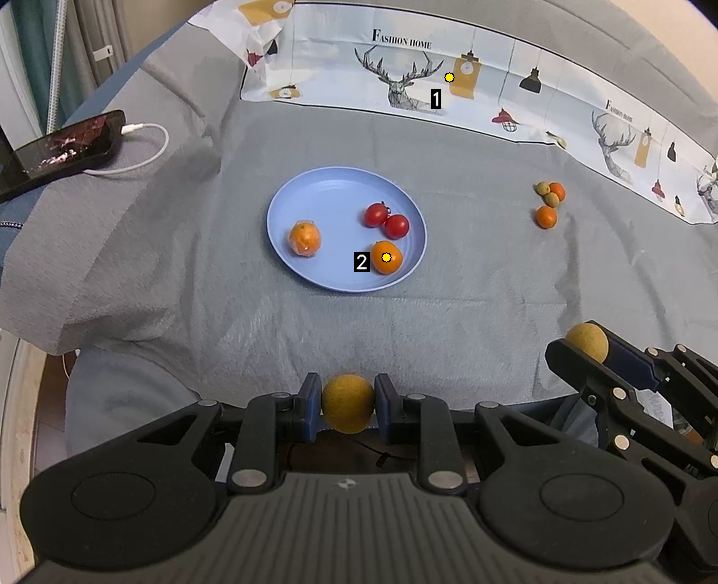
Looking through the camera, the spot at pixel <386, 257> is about 14.6 inches away.
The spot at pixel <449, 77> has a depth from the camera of 23.3 inches.
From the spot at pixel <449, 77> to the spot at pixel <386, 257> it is 20.6 inches.
